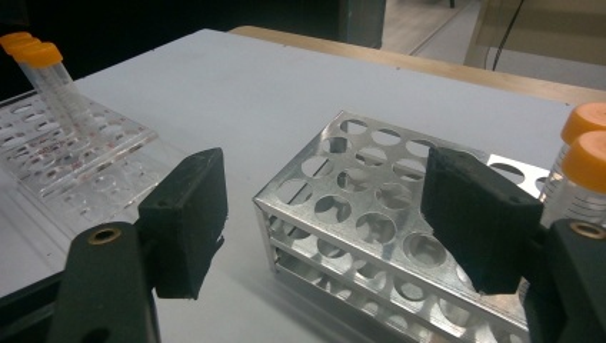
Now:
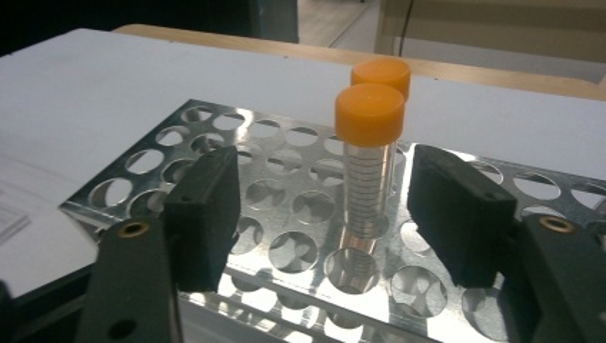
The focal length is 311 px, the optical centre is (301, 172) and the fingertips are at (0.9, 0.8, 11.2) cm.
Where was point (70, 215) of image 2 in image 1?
[260, 206]
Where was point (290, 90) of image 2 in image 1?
[406, 103]
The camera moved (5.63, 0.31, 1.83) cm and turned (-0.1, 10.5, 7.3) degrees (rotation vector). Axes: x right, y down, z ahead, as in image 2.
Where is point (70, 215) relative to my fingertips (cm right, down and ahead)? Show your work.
In image 1: (260, 206)
Lens distortion: small
Corrected for the turn = (260, 206) rotated by (0.1, -10.5, -7.3) degrees = (205, 216)
Parallax in x = 205 - 70 = 135 px
Pixels from centre = 205 - 301 = -96 px
Depth = (focal length × move right - pixels from centre × move ahead) / parallax = (311 × 5.63 - (-96) × 1.83) / 135 = (1750.93 - (-175.68)) / 135 = 1926.61 / 135 = 14.3 cm
Right of the camera = (x - centre x) × depth / focal length = (70 - 301) × 14.3 / 311 = -10.6 cm
Down from the camera = (y - centre y) × depth / focal length = (215 - 172) × 14.3 / 311 = 2.0 cm
From the fingertips = (right, down, depth) - fingertips = (-10.6, 2.0, 14.3) - (0.9, 0.8, 11.2) = (-11.5, 1.2, 3.1) cm
Between the fingers? no
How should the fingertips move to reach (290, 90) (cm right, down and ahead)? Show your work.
In image 1: (406, 103)
Lens distortion: small
Corrected for the turn = (406, 103) rotated by (0.1, -10.5, -7.3) degrees = (337, 96)
Parallax in x = 337 - 290 = 47 px
Pixels from centre = 337 - 301 = 36 px
Depth = (focal length × move right - pixels from centre × move ahead) / parallax = (311 × 5.63 - 36 × 1.83) / 47 = (1750.93 - 65.88) / 47 = 1685.05 / 47 = 35.9 cm
Right of the camera = (x - centre x) × depth / focal length = (290 - 301) × 35.9 / 311 = -1.3 cm
Down from the camera = (y - centre y) × depth / focal length = (90 - 172) × 35.9 / 311 = -9.5 cm
From the fingertips = (right, down, depth) - fingertips = (-1.3, -9.5, 35.9) - (0.9, 0.8, 11.2) = (-2.2, -10.3, 24.7) cm
Between the fingers? no
